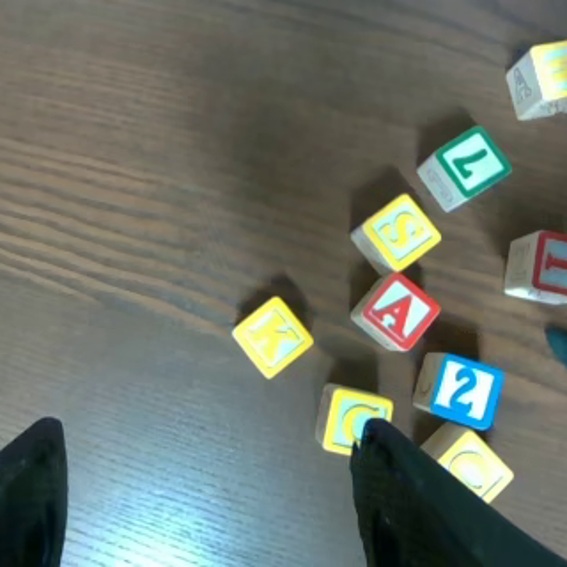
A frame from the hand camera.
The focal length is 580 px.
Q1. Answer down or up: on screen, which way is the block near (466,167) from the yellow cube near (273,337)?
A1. Up.

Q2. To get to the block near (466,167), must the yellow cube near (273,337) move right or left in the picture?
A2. Right.

